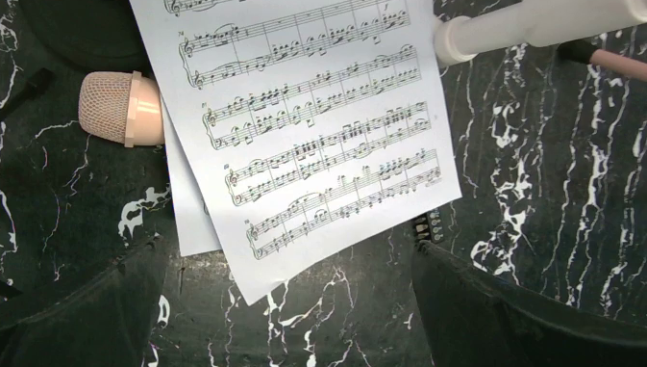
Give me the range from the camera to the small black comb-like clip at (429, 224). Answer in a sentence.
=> The z-distance from the camera to the small black comb-like clip at (429, 224) is 38.4 cm.
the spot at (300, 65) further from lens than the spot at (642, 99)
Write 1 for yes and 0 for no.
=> 0
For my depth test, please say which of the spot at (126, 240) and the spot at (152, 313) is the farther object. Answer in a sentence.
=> Looking at the spot at (126, 240) and the spot at (152, 313), the one further back is the spot at (126, 240).
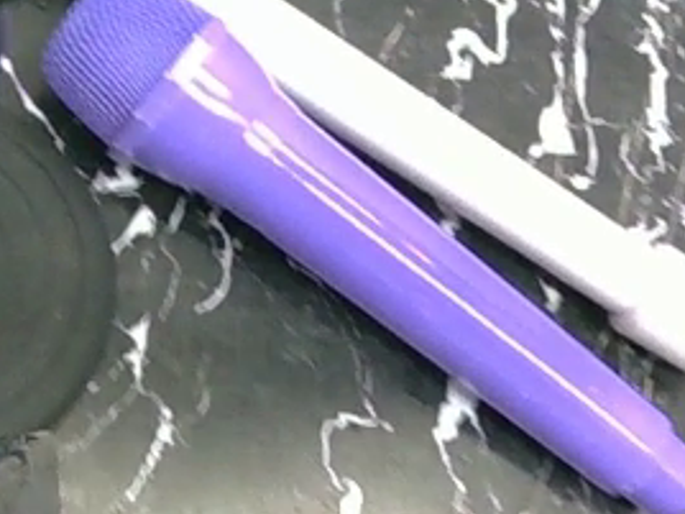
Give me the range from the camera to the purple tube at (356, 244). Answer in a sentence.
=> The z-distance from the camera to the purple tube at (356, 244) is 31.2 cm.
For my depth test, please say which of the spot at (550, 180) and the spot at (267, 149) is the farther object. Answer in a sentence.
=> Looking at the spot at (550, 180) and the spot at (267, 149), the one further back is the spot at (550, 180).
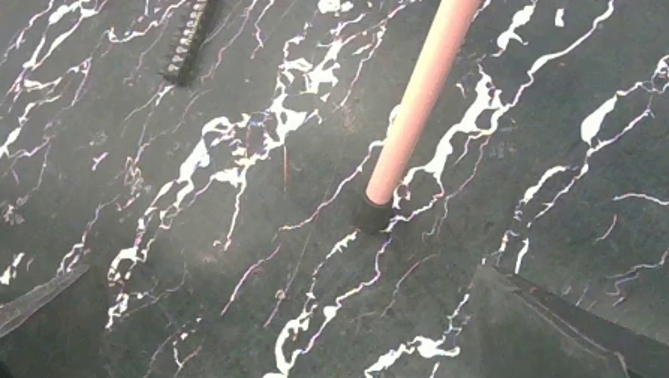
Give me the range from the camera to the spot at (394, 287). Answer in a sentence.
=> The z-distance from the camera to the spot at (394, 287) is 34.1 cm.
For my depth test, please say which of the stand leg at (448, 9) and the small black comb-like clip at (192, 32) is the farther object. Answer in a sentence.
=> Looking at the stand leg at (448, 9) and the small black comb-like clip at (192, 32), the one further back is the small black comb-like clip.
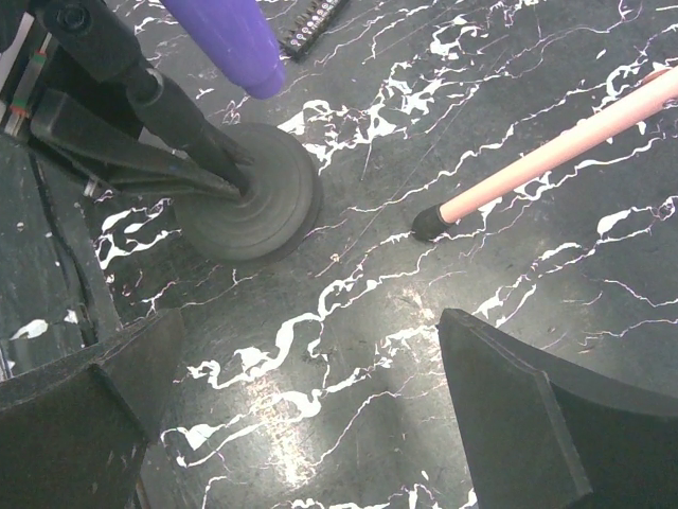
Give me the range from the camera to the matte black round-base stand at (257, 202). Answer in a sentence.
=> The z-distance from the camera to the matte black round-base stand at (257, 202) is 32.1 cm.
